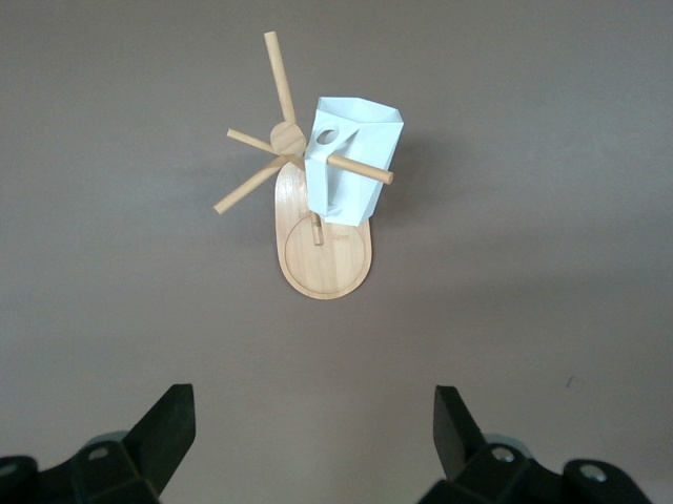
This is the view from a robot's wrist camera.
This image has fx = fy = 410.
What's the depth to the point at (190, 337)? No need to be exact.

25 inches

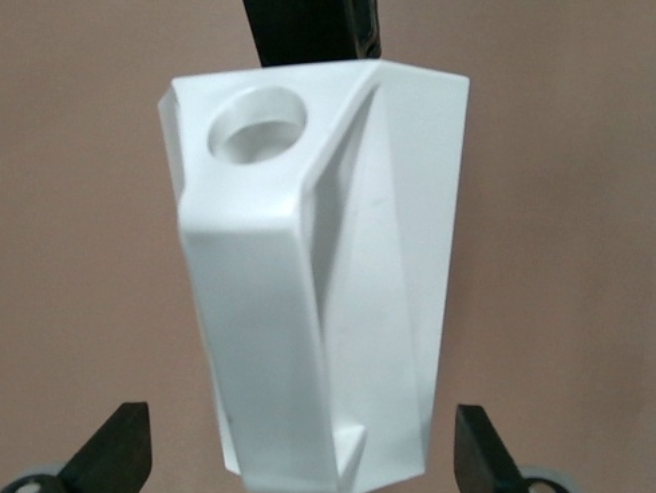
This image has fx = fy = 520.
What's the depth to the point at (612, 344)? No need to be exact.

22 inches

